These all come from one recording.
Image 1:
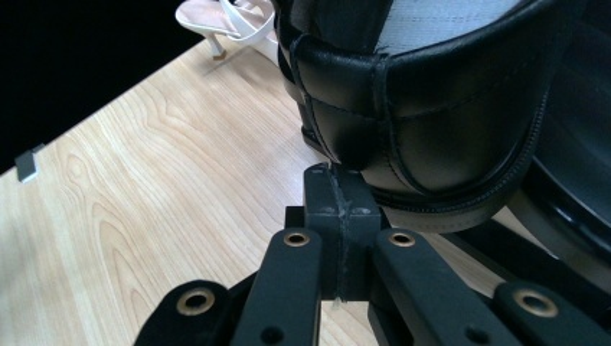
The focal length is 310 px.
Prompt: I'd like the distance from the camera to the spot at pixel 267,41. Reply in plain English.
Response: That's 13.1 inches.

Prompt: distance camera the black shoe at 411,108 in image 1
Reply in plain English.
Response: Its depth is about 2.9 inches.

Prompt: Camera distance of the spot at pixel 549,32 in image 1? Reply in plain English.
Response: Roughly 3.2 inches.

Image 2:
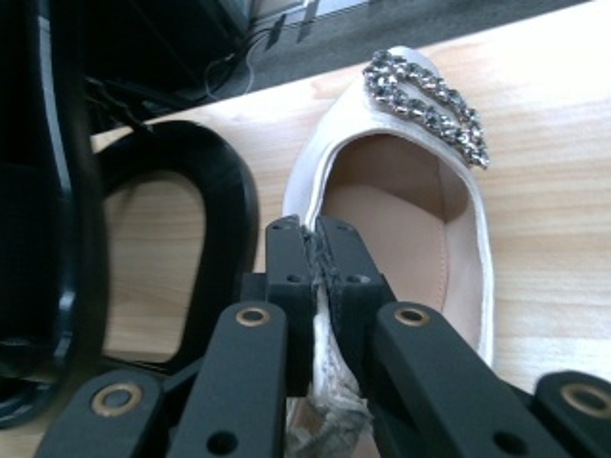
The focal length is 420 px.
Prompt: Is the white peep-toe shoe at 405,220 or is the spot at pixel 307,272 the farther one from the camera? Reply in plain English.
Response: That would be the white peep-toe shoe at 405,220.

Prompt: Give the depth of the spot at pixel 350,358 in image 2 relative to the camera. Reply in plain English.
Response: Maybe 3.3 inches.

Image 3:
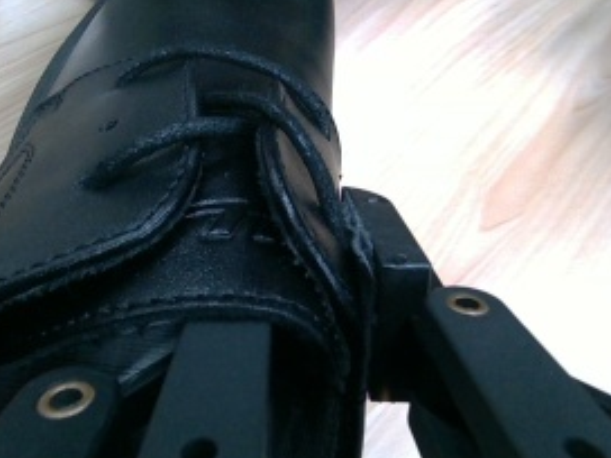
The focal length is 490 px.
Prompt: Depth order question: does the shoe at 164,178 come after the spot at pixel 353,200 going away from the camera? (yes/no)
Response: No

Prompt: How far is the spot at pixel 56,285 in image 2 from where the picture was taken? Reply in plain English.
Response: The camera is 6.0 inches from the spot at pixel 56,285 in image 2.

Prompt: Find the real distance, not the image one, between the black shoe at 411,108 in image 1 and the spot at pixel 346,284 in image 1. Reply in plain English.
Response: ~1.9 inches

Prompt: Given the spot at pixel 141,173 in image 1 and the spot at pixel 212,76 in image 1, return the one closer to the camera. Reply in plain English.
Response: the spot at pixel 141,173 in image 1

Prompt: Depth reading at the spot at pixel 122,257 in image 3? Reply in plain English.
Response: The depth is 2.8 inches.

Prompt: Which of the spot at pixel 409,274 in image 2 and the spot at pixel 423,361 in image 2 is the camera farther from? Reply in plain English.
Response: The spot at pixel 409,274 in image 2, it's more distant.

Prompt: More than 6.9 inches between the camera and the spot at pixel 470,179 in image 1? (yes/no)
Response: No

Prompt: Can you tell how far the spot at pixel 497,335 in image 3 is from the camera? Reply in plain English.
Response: Close to 2.8 inches.

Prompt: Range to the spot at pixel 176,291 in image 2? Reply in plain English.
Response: It's roughly 11.4 inches from the lens.

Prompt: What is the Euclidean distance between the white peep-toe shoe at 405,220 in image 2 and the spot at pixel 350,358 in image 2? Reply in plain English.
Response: Just about 4.2 inches.

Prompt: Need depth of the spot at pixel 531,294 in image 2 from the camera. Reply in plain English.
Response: 7.6 inches from the camera.

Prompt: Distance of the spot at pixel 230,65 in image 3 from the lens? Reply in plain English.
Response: I'd estimate 3.9 inches.

